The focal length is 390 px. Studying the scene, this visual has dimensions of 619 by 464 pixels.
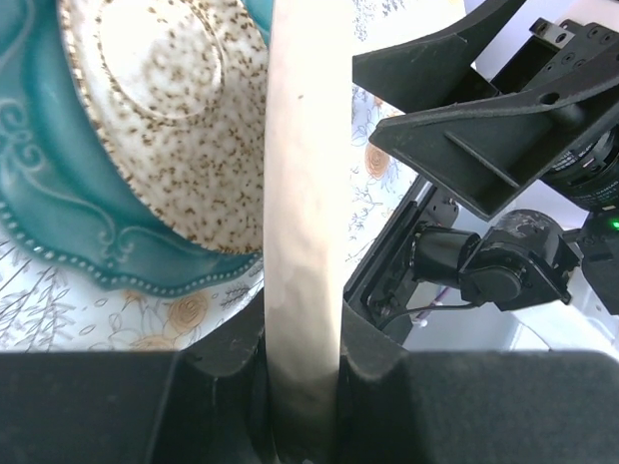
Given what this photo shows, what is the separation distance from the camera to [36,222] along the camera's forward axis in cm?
16.1

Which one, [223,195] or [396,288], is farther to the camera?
[396,288]

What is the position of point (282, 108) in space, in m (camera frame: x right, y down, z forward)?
(-0.005, -0.023, 0.073)

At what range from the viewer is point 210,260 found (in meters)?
0.224

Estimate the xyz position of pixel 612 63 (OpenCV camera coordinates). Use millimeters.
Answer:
(133, -74, 173)

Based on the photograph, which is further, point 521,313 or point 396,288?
point 396,288

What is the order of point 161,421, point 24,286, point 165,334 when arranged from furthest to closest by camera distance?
point 165,334, point 24,286, point 161,421

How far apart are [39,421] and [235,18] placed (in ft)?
0.745

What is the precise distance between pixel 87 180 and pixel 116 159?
0.079 feet

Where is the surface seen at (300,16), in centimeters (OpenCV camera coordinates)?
(-0.2, -4.0, 7.2)

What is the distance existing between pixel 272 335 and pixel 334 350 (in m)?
0.013

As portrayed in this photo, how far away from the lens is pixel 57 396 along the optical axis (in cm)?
3.1

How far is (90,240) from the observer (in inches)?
7.05

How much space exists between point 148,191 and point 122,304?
7.2 centimetres

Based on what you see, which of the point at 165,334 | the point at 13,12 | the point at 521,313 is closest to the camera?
the point at 13,12

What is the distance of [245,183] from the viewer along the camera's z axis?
23.2 cm

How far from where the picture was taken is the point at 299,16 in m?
0.072

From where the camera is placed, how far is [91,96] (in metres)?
0.162

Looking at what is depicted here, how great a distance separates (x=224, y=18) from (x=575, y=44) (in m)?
0.190

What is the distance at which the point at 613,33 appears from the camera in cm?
19.6

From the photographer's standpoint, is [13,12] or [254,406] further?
[13,12]

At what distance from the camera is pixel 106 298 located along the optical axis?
20.7 centimetres

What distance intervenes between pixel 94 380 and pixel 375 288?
37.3 cm
